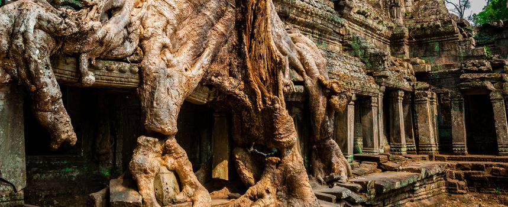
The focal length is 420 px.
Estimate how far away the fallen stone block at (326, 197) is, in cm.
678.5
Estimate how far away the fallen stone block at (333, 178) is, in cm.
765.8
